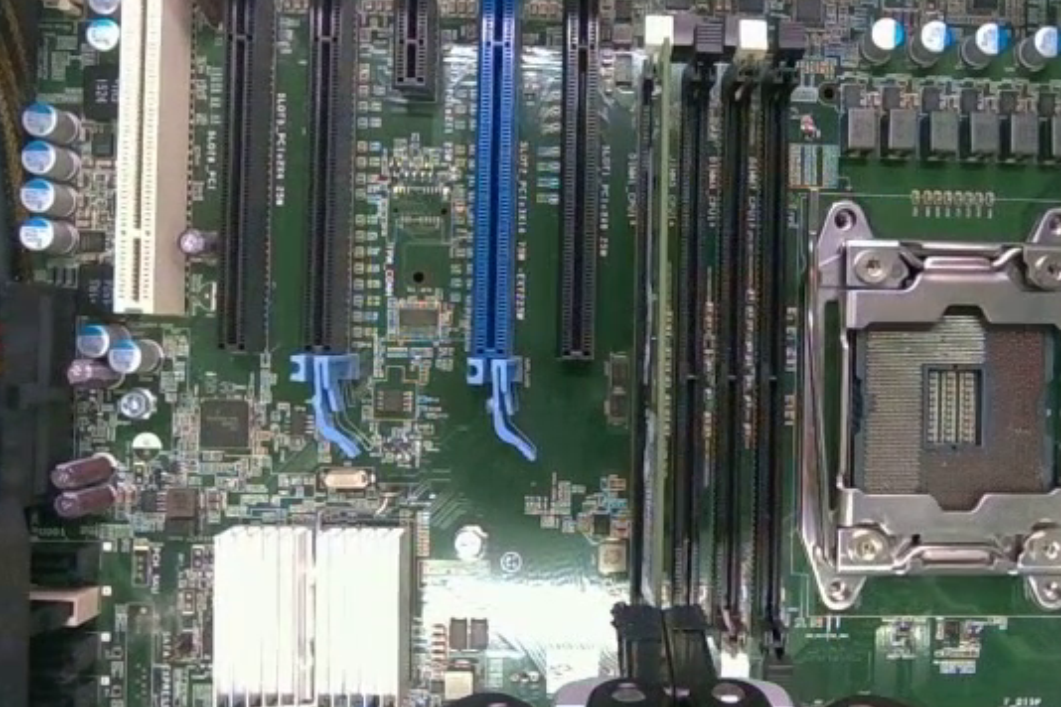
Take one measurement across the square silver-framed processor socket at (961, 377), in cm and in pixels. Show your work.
Real span: about 8.4 cm
Edges: (959, 572), (964, 242)
Span in pixels = sqrt((964 - 959)^2 + (572 - 242)^2) = 330 px
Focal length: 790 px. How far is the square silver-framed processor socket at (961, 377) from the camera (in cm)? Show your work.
Depth = focal length * real span / span in pixels = 790 * 8.4 / 330 = 20.1 cm
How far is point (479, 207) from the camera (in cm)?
19.3
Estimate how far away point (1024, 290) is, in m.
0.198
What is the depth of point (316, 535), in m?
0.191
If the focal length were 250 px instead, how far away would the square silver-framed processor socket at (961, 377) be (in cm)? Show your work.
Depth = focal length * real span / span in pixels = 250 * 8.4 / 330 = 6.4 cm
